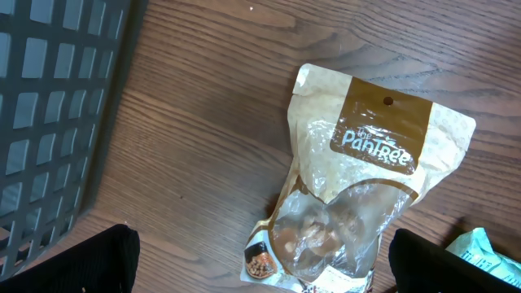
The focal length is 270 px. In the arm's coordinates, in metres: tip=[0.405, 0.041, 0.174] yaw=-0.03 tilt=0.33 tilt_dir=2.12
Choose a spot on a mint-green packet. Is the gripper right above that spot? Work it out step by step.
Mint-green packet: pixel (470, 247)
Where the gripper would land: (292, 154)
Error right in the picture ≈ 0.156 m
Error up in the picture ≈ -0.072 m
Picture right, in the arm's axes = (cos(yaw), sin(yaw)) = (cos(-0.03), sin(-0.03)) = (1.000, -0.030)
Picture up, in the arm's axes = (-sin(yaw), cos(yaw)) = (0.030, 1.000)
Move = error right × picture right + error up × picture up = 0.156 × (1.000, -0.030) + (-0.072) × (0.030, 1.000) = (0.154, -0.077) m
Target = tip + move = (0.405, 0.041) + (0.154, -0.077) = (0.559, -0.036) m
Distance to move = √(0.154² + (-0.077)²) = 0.172 m
Lined up (within 0.02 m)? 0.172 ≥ 0.02, so no
